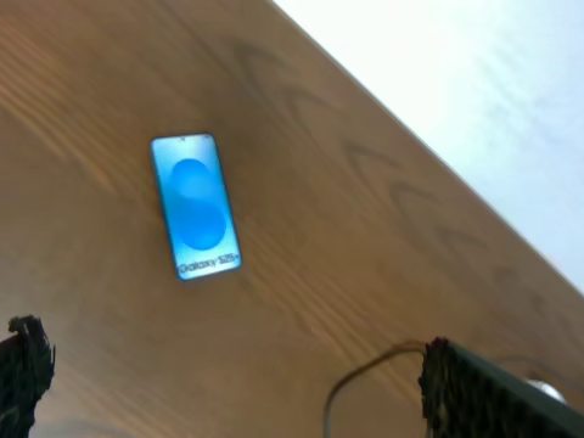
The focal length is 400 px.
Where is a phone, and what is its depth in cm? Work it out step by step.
Location: (186, 159)
Endpoints: (180, 136), (210, 273)
Apparent size = √((210 − 180)² + (273 − 136)²) = 140 px
Real size ≈ 15.5 cm
Distance from the camera = focal length × real size / apparent size = 400 × 15.5 / 140 = 44.3 cm
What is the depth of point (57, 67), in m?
0.406
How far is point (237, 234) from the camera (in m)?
0.456
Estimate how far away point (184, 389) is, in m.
0.403
